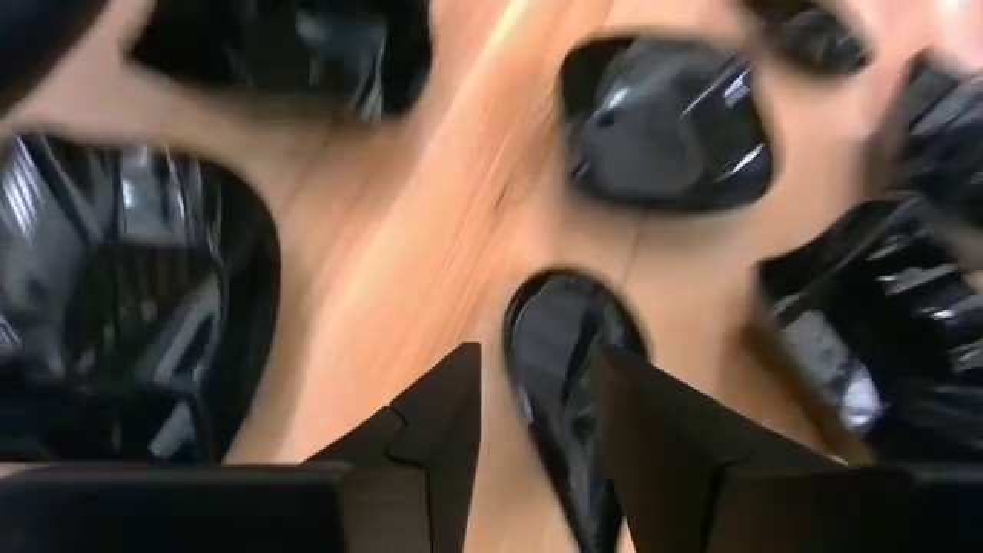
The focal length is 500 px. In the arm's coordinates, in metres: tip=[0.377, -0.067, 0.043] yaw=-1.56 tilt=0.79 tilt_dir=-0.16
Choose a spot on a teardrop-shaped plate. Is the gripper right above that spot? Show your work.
Teardrop-shaped plate: at (562, 332)
Where the gripper would land: (498, 410)
Offset right in the image ~ 0.017 m
Offset up in the image ~ 0.021 m
Image right, in the arm's axes = (cos(yaw), sin(yaw)) = (cos(-1.56), sin(-1.56)) = (0.011, -1.000)
Image up, in the arm's axes = (-sin(yaw), cos(yaw)) = (1.000, 0.011)
Move = offset right * image right + offset up * image up = 0.017 * (0.011, -1.000) + 0.021 * (1.000, 0.011) = (0.021, -0.017) m
Goal = tip + move = (0.377, -0.067) + (0.021, -0.017) = (0.398, -0.084) m
Distance to move = sqrt(0.021**2 + (-0.017)**2) = 0.027 m
Lined up (within 0.02 m)? 0.027 >= 0.02, so no
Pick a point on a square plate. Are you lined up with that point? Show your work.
Square plate: at (123, 292)
Where the gripper would land: (498, 410)
Offset right in the image ~ -0.102 m
Offset up in the image ~ 0.020 m
Image right, in the arm's axes = (cos(yaw), sin(yaw)) = (cos(-1.56), sin(-1.56)) = (0.011, -1.000)
Image up, in the arm's axes = (-sin(yaw), cos(yaw)) = (1.000, 0.011)
Move = offset right * image right + offset up * image up = -0.102 * (0.011, -1.000) + 0.020 * (1.000, 0.011) = (0.019, 0.102) m
Goal = tip + move = (0.377, -0.067) + (0.019, 0.102) = (0.396, 0.035) m
Distance to move = sqrt(0.019**2 + 0.102**2) = 0.104 m
Lined up (within 0.02 m)? 0.104 >= 0.02, so no
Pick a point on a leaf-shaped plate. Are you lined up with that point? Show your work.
Leaf-shaped plate: at (668, 125)
Where the gripper would land: (498, 410)
Offset right in the image ~ 0.060 m
Offset up in the image ~ 0.102 m
Image right, in the arm's axes = (cos(yaw), sin(yaw)) = (cos(-1.56), sin(-1.56)) = (0.011, -1.000)
Image up, in the arm's axes = (-sin(yaw), cos(yaw)) = (1.000, 0.011)
Move = offset right * image right + offset up * image up = 0.060 * (0.011, -1.000) + 0.102 * (1.000, 0.011) = (0.103, -0.059) m
Goal = tip + move = (0.377, -0.067) + (0.103, -0.059) = (0.480, -0.126) m
Distance to move = sqrt(0.103**2 + (-0.059)**2) = 0.119 m
Lined up (within 0.02 m)? 0.119 >= 0.02, so no
